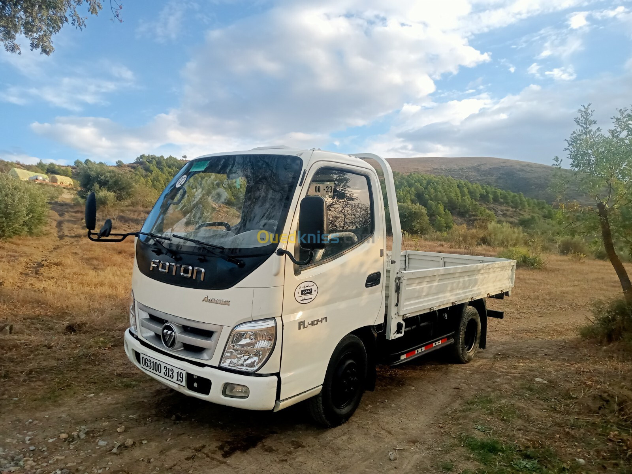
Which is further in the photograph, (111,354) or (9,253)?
(9,253)

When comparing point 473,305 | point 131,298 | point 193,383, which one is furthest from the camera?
point 473,305

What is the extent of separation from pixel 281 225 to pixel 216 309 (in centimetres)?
75

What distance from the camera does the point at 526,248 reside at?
59.3 ft

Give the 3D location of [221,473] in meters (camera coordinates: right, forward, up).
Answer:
(-0.66, 2.79, -1.65)

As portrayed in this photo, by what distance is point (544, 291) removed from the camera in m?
11.5

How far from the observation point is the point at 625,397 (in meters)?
3.70

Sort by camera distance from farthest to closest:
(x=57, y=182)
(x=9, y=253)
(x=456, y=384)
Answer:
1. (x=57, y=182)
2. (x=9, y=253)
3. (x=456, y=384)

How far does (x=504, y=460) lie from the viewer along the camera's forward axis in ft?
9.83

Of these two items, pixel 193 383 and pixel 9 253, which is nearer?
pixel 193 383

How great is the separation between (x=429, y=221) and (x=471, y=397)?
80.4 ft

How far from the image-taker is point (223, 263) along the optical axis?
285cm

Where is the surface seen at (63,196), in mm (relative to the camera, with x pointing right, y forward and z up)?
(-16471, 26094, 2610)

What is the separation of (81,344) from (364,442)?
3976 millimetres

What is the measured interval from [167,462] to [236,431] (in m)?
0.62

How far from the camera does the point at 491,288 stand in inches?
228

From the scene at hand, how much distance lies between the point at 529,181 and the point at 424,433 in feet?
193

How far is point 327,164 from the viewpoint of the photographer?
338 cm

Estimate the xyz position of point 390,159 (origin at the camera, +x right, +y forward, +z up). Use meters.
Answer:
(12.91, 69.50, 13.46)

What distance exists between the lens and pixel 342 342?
11.1ft

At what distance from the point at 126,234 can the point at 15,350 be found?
114 inches

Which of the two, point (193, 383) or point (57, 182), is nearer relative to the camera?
point (193, 383)

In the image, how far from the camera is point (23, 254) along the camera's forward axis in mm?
11844
